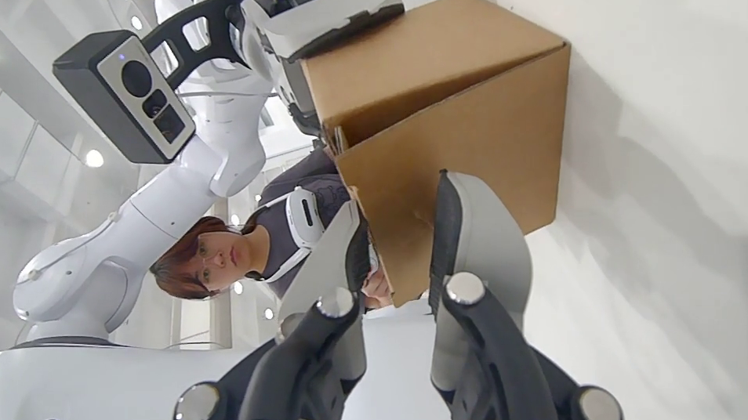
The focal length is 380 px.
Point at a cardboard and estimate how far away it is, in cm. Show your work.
Pixel: (459, 85)
Endpoints: (346, 182), (566, 89)
Size in pixels = √((566 - 346)² + (182 - 89)²) = 239 px
Actual size ≈ 7.7 cm
Depth = focal length · actual size / size in pixels = 380 · 7.7 / 239 = 12.2 cm
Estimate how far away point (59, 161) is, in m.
4.168
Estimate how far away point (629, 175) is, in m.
0.103
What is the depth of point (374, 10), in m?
0.153
